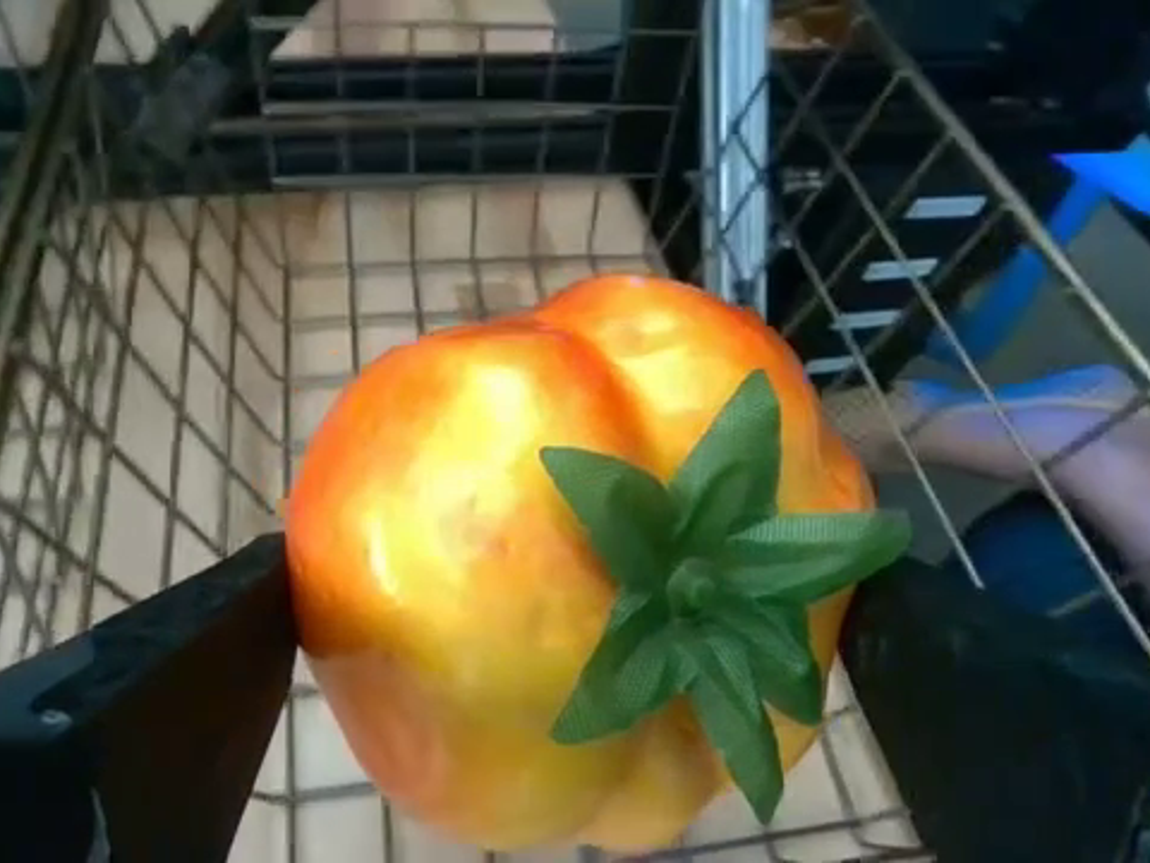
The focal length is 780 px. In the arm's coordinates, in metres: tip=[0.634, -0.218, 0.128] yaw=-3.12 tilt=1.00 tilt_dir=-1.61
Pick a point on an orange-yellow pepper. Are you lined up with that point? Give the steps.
Orange-yellow pepper: at (545, 576)
Spot straight below the gripper: (574, 575)
Offset right in the image ≈ -0.007 m
Offset up in the image ≈ -0.013 m
Image right, in the arm's axes = (cos(yaw), sin(yaw)) = (cos(-3.12), sin(-3.12)) = (-1.000, -0.022)
Image up, in the arm's axes = (-sin(yaw), cos(yaw)) = (0.022, -1.000)
Move = offset right * image right + offset up * image up = -0.007 * (-1.000, -0.022) + (-0.013) * (0.022, -1.000) = (0.007, 0.013) m
Target = tip + move = (0.634, -0.218) + (0.007, 0.013) = (0.641, -0.205) m
Length of the move = sqrt(0.007^2 + 0.013^2) = 0.015 m
Lined up (within 0.02 m)? 0.015 < 0.02, so yes
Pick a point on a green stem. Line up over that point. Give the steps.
Green stem: at (703, 576)
Spot straight below the gripper: (574, 575)
Offset right in the image ≈ 0.010 m
Offset up in the image ≈ -0.013 m
Image right, in the arm's axes = (cos(yaw), sin(yaw)) = (cos(-3.12), sin(-3.12)) = (-1.000, -0.022)
Image up, in the arm's axes = (-sin(yaw), cos(yaw)) = (0.022, -1.000)
Move = offset right * image right + offset up * image up = 0.010 * (-1.000, -0.022) + (-0.013) * (0.022, -1.000) = (-0.010, 0.013) m
Target = tip + move = (0.634, -0.218) + (-0.010, 0.013) = (0.624, -0.205) m
Length of the move = sqrt((-0.010)^2 + 0.013^2) = 0.016 m
Already lined up (within 0.02 m)? 0.016 < 0.02, so yes
